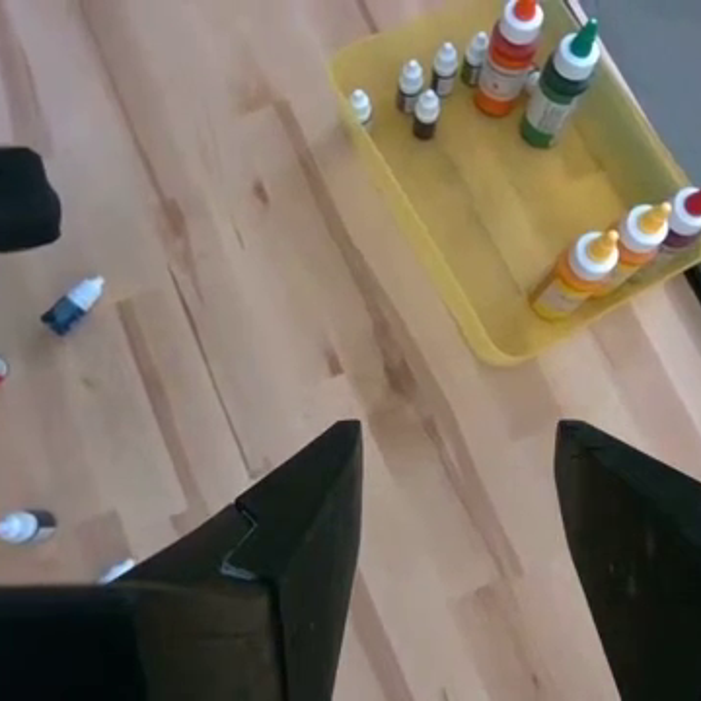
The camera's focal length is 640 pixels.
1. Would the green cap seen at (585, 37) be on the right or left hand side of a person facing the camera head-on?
Left
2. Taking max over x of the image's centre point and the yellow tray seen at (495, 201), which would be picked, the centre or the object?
The object
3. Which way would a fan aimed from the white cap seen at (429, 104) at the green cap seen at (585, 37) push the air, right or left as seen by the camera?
Right
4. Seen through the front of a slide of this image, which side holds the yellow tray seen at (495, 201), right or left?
Right
